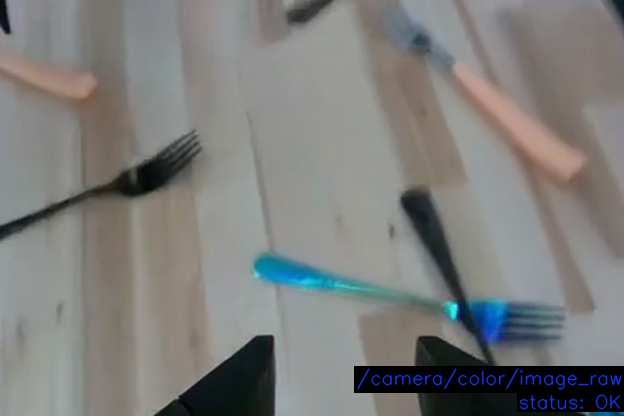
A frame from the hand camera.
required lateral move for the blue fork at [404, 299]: Right.
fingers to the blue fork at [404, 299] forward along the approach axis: 6.9in.
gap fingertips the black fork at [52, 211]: 11.9in.
